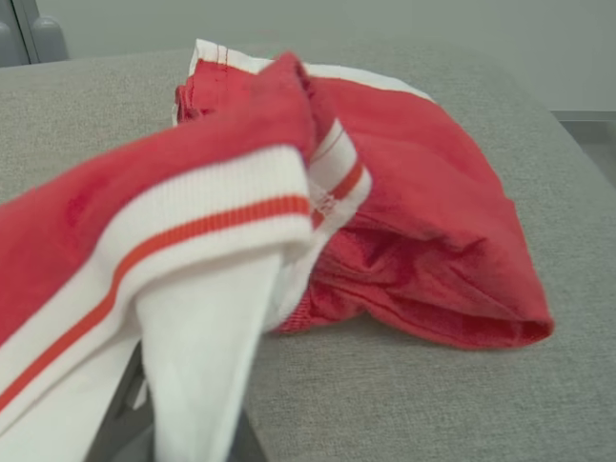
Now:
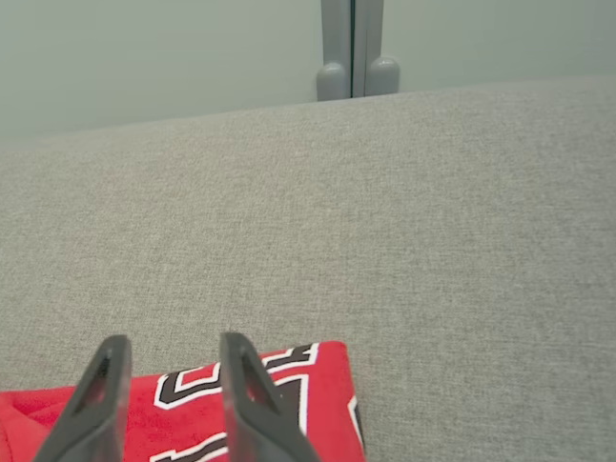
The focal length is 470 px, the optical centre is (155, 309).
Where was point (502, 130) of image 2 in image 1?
[20, 115]
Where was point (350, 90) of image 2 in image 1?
[23, 50]
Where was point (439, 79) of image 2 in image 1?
[98, 41]
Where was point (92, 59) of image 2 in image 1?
out of view
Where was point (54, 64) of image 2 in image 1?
out of view
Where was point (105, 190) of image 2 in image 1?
out of view
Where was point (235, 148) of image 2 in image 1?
out of view
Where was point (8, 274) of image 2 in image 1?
out of view
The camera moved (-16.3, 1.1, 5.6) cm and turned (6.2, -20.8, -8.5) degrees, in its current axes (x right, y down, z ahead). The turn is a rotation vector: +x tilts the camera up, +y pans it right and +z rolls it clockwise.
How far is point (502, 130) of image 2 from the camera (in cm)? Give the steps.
In image 1: (20, 115)
Lens distortion: too large to triangulate
Depth by eye ≈ 27.6 cm
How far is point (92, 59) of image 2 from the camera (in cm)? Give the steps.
In image 1: out of view, so can't triangulate
Depth by eye ≈ 73.0 cm
